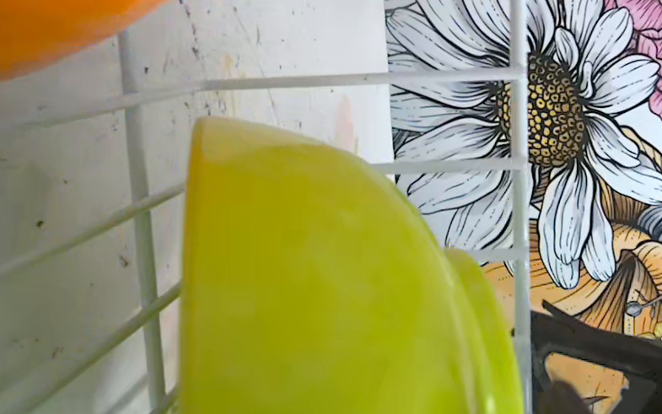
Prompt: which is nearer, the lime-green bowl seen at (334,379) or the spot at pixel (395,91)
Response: lime-green bowl seen at (334,379)

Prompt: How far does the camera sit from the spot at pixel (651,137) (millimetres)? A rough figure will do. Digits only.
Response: 486

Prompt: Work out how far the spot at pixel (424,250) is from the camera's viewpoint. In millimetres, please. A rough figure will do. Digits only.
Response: 99

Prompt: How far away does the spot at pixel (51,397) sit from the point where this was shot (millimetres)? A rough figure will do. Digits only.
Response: 163

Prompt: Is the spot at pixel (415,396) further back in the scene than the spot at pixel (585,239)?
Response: no

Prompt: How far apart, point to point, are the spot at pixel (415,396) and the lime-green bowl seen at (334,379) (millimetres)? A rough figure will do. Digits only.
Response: 12

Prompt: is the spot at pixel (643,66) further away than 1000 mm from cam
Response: no

